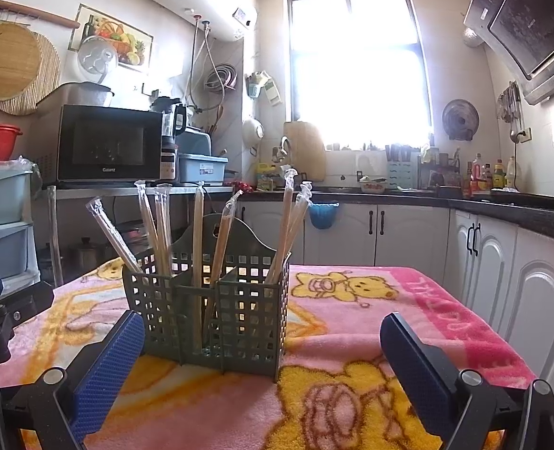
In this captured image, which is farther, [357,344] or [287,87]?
[287,87]

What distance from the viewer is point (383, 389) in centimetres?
24.6

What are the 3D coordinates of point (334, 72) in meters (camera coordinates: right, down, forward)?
(0.485, -1.268, 2.165)

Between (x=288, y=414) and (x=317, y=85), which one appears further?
(x=317, y=85)

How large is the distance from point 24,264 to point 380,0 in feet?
10.05

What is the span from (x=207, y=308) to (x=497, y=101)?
2349 mm

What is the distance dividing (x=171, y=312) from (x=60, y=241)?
1.11 meters

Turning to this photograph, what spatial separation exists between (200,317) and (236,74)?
2.10m

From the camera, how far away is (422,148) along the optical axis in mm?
1831

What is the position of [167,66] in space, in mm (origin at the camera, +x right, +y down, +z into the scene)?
(-700, -1047, 1617)

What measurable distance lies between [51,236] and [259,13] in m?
2.56

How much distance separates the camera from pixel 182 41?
5.563ft

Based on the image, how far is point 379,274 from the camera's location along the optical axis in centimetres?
65.5

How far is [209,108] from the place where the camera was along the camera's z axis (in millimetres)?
1986

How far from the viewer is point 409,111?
1.98 meters

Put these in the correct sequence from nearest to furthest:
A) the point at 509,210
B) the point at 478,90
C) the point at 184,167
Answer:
1. the point at 509,210
2. the point at 184,167
3. the point at 478,90

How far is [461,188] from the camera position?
1.66 metres

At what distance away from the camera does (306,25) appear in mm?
2212

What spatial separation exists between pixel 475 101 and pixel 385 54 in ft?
2.69

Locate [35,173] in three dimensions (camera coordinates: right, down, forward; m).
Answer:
(-0.741, -0.169, 0.668)

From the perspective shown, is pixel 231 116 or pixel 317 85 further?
pixel 317 85

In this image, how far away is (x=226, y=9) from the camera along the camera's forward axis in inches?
61.17

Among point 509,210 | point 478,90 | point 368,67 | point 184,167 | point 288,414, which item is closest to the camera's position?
point 288,414
